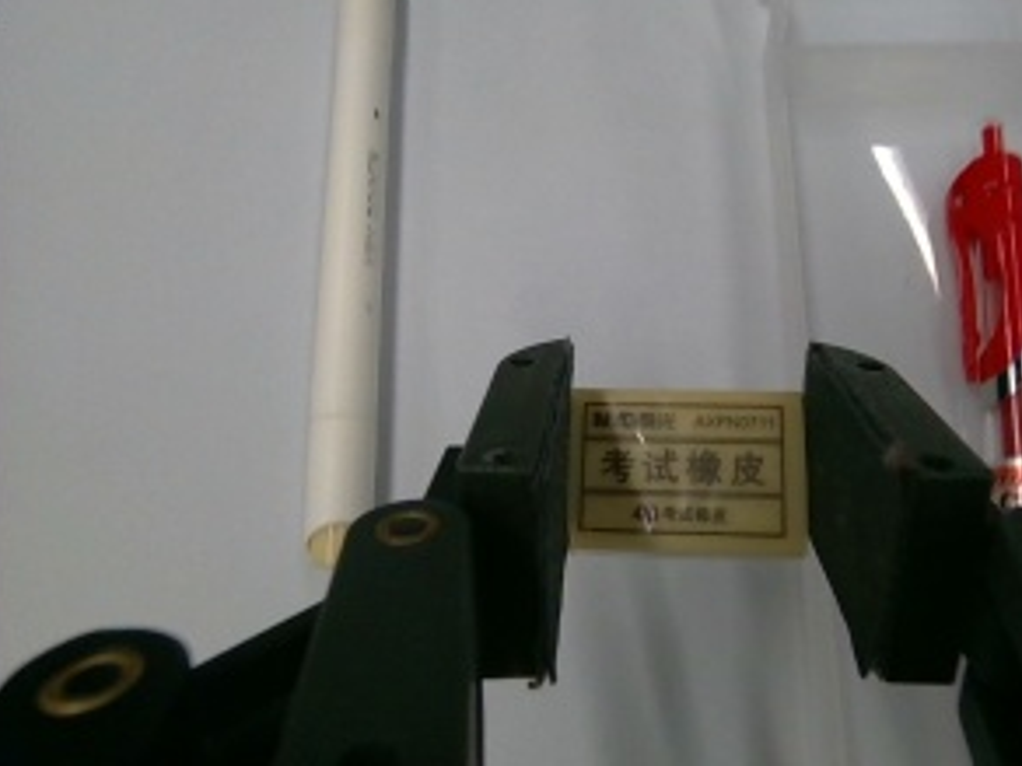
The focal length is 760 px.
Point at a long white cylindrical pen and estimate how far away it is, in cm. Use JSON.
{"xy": [351, 250], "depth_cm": 16.1}
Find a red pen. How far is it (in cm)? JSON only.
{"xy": [985, 197], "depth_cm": 16.0}
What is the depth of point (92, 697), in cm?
5.3
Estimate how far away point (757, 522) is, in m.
0.083
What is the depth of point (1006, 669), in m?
0.062
